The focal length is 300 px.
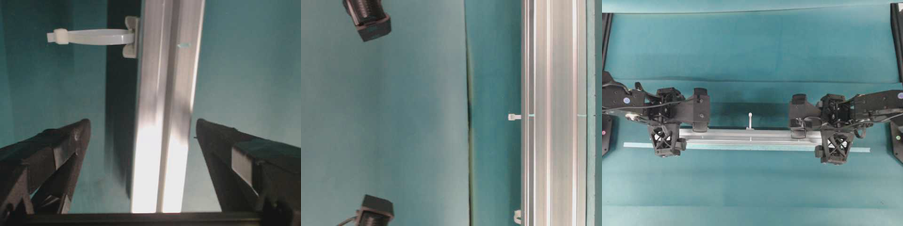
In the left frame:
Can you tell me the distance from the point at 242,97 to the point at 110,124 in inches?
3.65

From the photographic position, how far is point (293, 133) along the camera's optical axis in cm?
21.4

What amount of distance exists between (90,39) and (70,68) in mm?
65

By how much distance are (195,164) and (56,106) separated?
0.108 m

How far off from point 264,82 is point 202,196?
0.317ft

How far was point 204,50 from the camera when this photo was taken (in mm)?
195

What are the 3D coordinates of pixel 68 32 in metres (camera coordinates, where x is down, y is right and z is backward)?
(-0.039, -0.038, -0.148)

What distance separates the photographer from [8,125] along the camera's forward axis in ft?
0.687

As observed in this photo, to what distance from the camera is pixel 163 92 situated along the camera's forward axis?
0.480 ft

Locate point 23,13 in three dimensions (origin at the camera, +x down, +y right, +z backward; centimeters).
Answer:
(-6.1, -7.6, -18.7)

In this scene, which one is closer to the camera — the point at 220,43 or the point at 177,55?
the point at 177,55

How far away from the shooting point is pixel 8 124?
8.24 inches

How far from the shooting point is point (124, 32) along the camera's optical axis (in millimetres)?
143

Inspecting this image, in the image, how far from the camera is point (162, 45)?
137 mm

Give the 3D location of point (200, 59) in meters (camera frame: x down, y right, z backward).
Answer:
(-0.034, 0.037, -0.197)

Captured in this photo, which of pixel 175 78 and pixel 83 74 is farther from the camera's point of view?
pixel 83 74

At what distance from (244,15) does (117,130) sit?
0.113 meters

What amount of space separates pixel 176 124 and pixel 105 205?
116 mm

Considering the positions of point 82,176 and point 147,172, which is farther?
point 82,176

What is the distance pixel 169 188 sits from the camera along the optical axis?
0.158 meters

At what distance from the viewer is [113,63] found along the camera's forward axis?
193 mm
